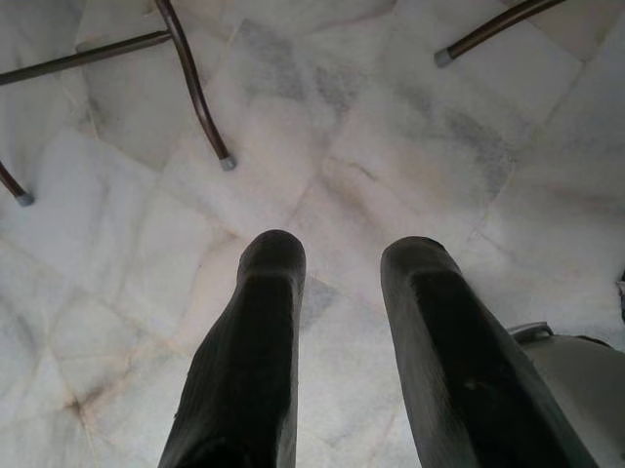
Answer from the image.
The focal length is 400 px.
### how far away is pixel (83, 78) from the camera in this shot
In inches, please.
30.3 inches

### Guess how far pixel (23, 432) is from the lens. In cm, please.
75.6 centimeters

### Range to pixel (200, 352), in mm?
83 millimeters

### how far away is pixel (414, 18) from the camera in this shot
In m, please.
0.618 meters

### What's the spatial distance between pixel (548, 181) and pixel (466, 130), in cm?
14.0 centimeters

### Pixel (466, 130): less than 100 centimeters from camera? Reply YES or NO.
YES

